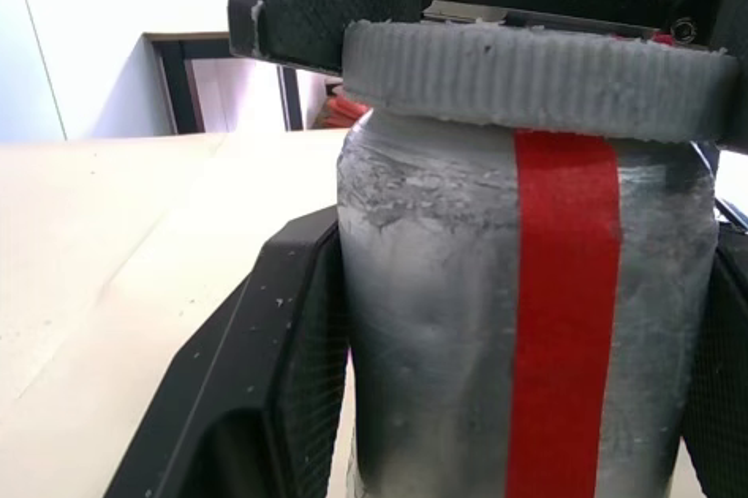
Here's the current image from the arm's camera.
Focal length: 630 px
longest dimension the round grey ribbed lid
approximately 0.041 m

Need depth of the round grey ribbed lid from the camera.
approximately 0.062 m

